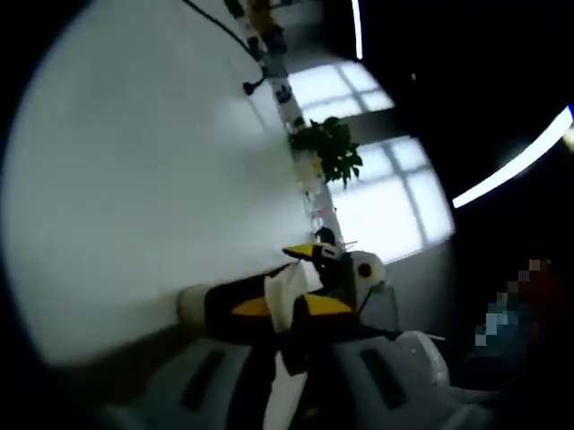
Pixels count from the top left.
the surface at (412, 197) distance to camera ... 2.288m
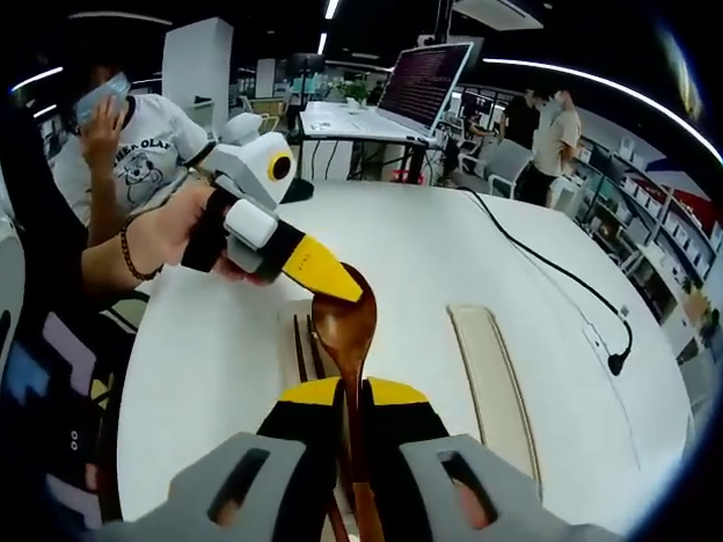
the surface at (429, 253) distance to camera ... 0.328m
